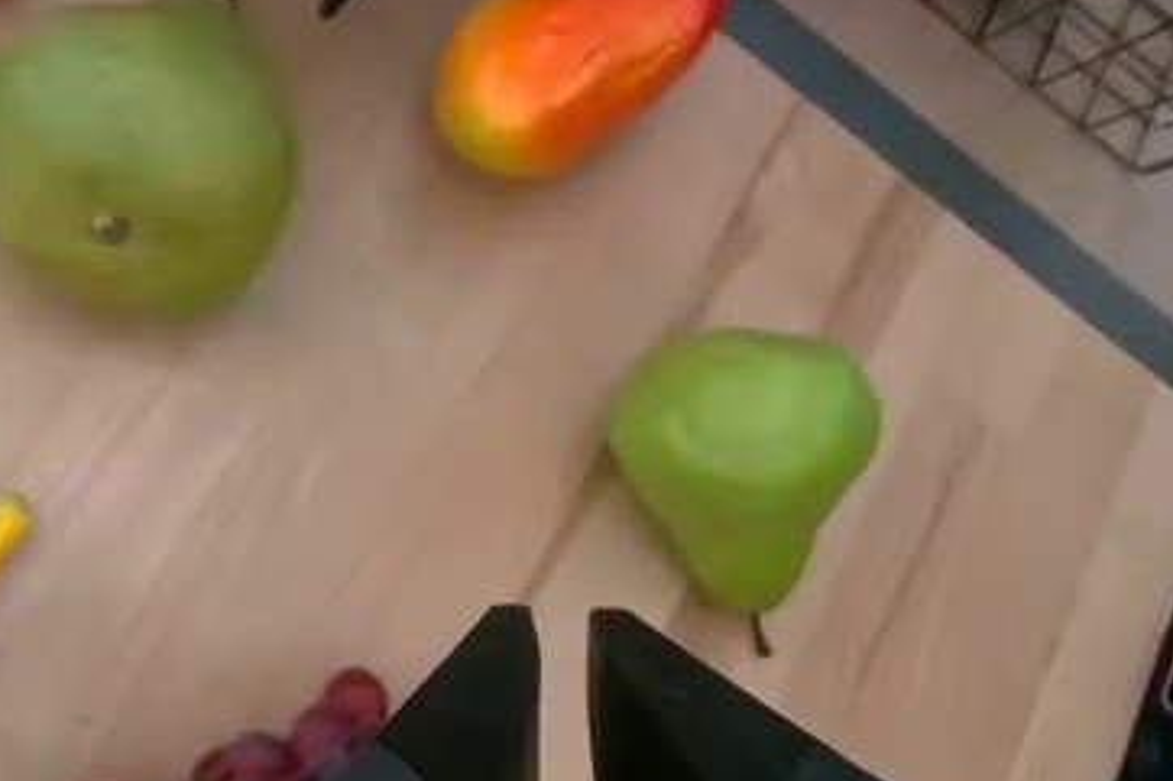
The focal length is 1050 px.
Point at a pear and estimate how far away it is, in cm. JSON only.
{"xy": [746, 409], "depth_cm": 27.8}
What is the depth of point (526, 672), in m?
0.087
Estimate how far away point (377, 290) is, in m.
0.320
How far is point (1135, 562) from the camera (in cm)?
39.9
